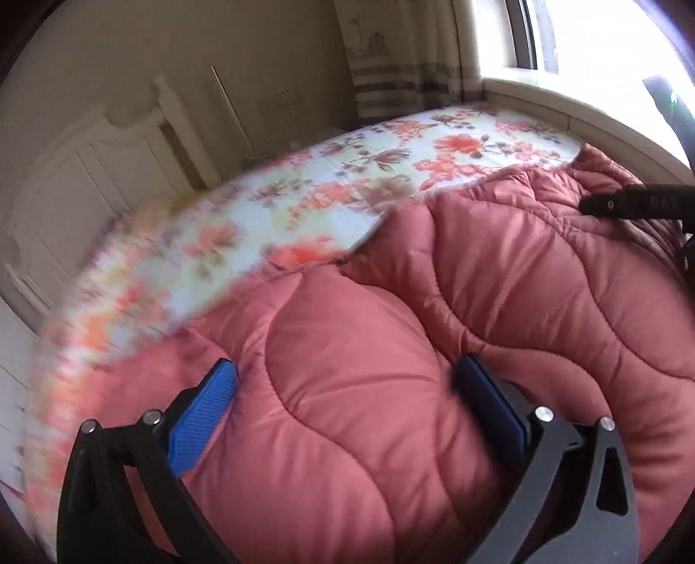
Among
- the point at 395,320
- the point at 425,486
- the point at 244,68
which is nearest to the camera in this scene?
the point at 425,486

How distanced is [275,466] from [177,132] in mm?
1150

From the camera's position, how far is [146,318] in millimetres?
251

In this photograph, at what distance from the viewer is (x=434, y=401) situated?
0.095 m

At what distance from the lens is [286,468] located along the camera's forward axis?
0.076 m

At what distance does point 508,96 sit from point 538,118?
0.280ft

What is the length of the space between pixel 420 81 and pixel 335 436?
0.804 meters

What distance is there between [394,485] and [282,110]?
117.8 centimetres

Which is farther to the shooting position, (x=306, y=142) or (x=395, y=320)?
(x=306, y=142)

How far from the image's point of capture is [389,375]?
0.101m

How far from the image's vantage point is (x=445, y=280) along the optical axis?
12.9 centimetres

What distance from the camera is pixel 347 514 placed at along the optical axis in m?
0.063

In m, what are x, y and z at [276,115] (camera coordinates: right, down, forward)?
(-0.288, -0.697, 0.911)

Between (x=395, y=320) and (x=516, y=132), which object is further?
(x=516, y=132)

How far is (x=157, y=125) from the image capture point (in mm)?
709

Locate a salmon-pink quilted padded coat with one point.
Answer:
(522, 282)

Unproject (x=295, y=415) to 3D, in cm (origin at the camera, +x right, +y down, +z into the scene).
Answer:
(-2.0, 5.0, 9.3)

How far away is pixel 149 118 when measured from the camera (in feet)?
2.214

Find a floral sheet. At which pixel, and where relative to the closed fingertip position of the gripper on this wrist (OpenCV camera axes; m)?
[305, 195], offset (-0.051, -0.145, 0.183)
